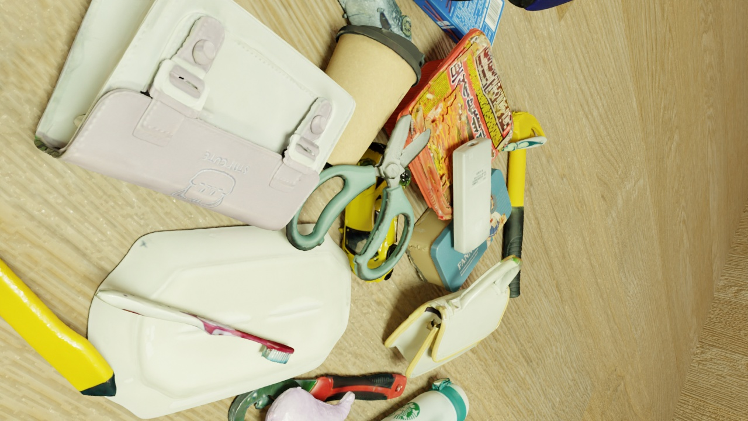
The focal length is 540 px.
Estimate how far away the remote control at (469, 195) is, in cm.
63.3
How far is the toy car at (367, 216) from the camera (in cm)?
57.4
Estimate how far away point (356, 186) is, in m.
0.492
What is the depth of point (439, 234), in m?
0.682
